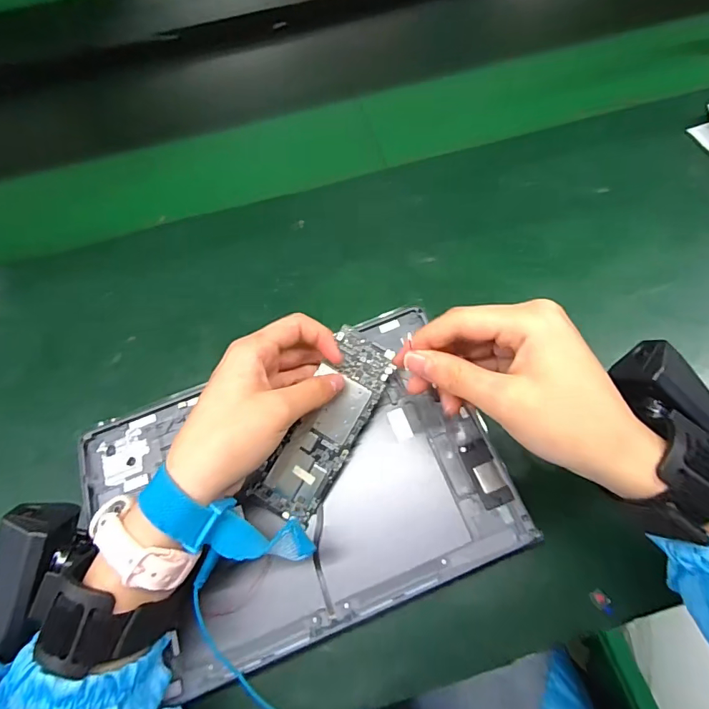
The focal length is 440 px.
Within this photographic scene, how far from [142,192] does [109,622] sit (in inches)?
20.81

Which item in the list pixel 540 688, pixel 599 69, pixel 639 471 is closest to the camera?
pixel 639 471

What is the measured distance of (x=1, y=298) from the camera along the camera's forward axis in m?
0.381

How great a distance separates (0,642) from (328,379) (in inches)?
8.27

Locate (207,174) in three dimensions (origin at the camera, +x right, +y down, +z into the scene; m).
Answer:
(-0.219, -0.273, 0.644)

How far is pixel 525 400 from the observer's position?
19.7cm

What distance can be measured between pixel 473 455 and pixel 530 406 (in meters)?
0.102

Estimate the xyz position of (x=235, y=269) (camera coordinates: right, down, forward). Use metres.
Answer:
(-0.103, -0.076, 0.380)

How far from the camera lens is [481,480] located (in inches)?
11.24

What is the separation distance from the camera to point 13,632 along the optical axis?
0.240 meters

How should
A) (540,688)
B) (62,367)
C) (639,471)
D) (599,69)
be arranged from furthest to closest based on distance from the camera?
(599,69), (540,688), (62,367), (639,471)

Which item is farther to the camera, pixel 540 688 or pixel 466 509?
pixel 540 688

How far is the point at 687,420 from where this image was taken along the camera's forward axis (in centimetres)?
22.3

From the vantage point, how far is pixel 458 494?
287 mm

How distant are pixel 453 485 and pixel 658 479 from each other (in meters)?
0.120

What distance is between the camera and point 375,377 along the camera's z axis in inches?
11.52

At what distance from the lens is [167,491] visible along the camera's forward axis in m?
0.226

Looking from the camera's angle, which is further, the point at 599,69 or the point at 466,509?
the point at 599,69

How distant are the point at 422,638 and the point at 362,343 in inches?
7.29

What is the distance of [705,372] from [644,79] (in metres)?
0.327

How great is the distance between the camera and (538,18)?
0.848 m

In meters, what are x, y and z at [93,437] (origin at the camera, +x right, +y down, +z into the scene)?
(-0.176, 0.054, 0.311)

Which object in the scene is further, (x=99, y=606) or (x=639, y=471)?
(x=99, y=606)
